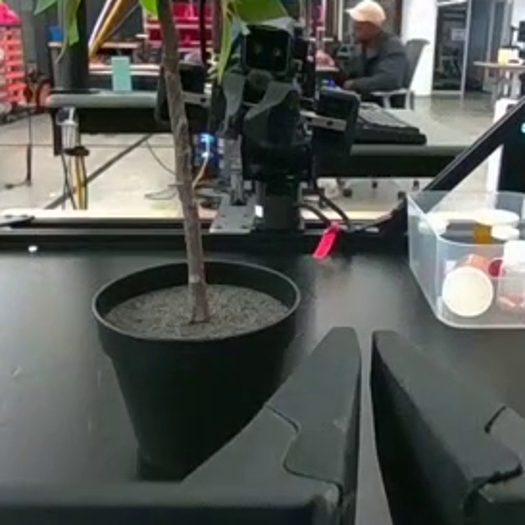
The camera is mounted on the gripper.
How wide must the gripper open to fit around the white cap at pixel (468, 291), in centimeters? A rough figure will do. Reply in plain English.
The span of the white cap at pixel (468, 291) from edge to edge is 5 cm.
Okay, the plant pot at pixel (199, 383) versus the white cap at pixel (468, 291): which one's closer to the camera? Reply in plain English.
Of the white cap at pixel (468, 291) and the plant pot at pixel (199, 383), the one nearer the lens is the plant pot.
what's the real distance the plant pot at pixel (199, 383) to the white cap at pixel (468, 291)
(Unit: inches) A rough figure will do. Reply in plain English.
Measured in 3D, the distance from the plant pot at pixel (199, 383) to the white cap at pixel (468, 291) is 12 in.
